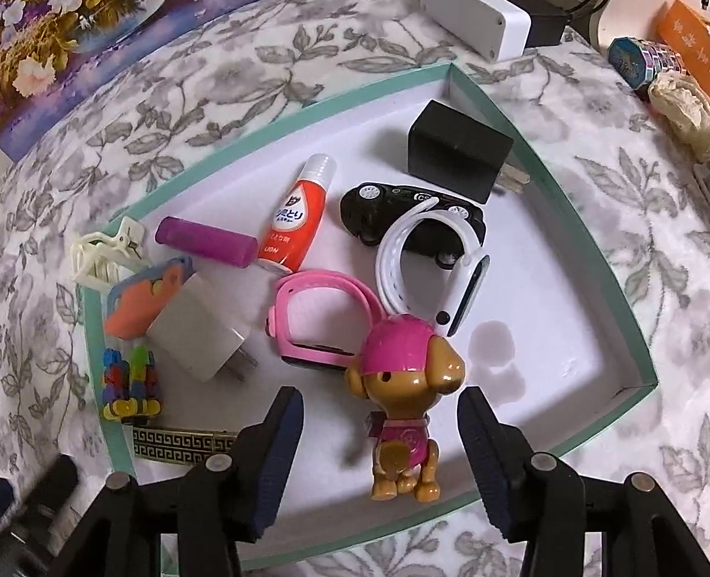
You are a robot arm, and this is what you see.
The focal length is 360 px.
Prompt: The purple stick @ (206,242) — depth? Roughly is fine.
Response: Approximately 0.20 m

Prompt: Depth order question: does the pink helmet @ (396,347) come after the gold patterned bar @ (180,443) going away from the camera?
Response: No

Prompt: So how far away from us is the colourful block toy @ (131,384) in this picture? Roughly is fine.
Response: Approximately 0.17 m

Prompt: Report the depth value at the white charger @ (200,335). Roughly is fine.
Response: Approximately 0.16 m

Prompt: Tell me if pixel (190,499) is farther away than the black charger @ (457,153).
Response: No

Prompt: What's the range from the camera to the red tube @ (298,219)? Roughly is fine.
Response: Approximately 0.19 m

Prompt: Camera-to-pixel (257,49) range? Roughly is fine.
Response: Approximately 0.28 m

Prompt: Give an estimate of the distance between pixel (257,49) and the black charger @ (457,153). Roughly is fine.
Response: Approximately 0.25 m

